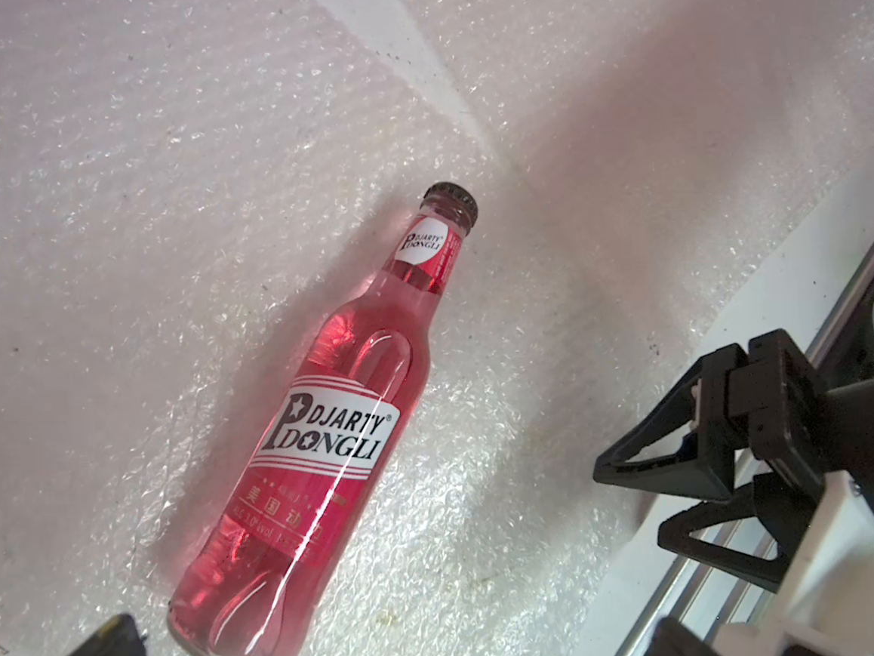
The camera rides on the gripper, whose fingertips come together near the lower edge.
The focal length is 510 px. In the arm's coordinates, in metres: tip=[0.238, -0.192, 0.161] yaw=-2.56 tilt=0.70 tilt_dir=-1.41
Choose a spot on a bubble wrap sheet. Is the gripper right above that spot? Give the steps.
Bubble wrap sheet: pixel (50, 229)
Going straight down, the gripper lands at: (297, 547)
Gap right in the image ≈ -0.101 m
Gap up in the image ≈ 0.121 m
Image right, in the arm's axes = (cos(yaw), sin(yaw)) = (cos(-2.56), sin(-2.56)) = (-0.836, -0.549)
Image up, in the arm's axes = (-sin(yaw), cos(yaw)) = (0.549, -0.836)
Move = gap right × image right + gap up × image up = -0.101 × (-0.836, -0.549) + 0.121 × (0.549, -0.836) = (0.151, -0.046) m
Target = tip + move = (0.238, -0.192) + (0.151, -0.046) = (0.389, -0.238) m
Length of the move = √(0.151² + (-0.046)²) = 0.158 m
Lined up (within 0.02 m)? 0.158 ≥ 0.02, so no
